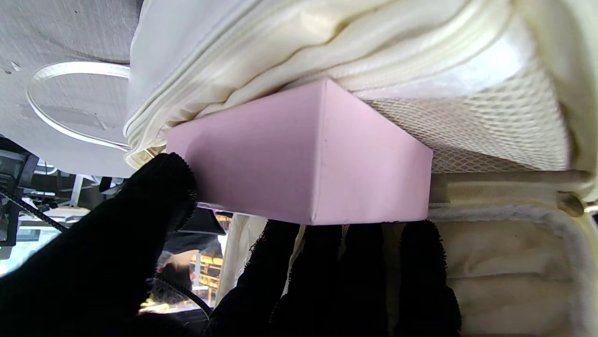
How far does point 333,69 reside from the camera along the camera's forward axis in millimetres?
72

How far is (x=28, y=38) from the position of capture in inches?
7.30

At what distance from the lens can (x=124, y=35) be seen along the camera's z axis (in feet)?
0.591

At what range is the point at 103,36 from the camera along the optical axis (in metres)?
0.183

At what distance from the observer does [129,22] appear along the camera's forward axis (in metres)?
0.170

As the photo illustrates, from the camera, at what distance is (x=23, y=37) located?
0.184m

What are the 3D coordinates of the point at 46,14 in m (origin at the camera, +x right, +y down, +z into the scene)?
(-0.162, -0.108, 0.164)

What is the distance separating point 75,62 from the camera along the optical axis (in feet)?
0.666

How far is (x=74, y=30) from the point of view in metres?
0.179

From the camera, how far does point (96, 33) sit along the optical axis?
0.180m
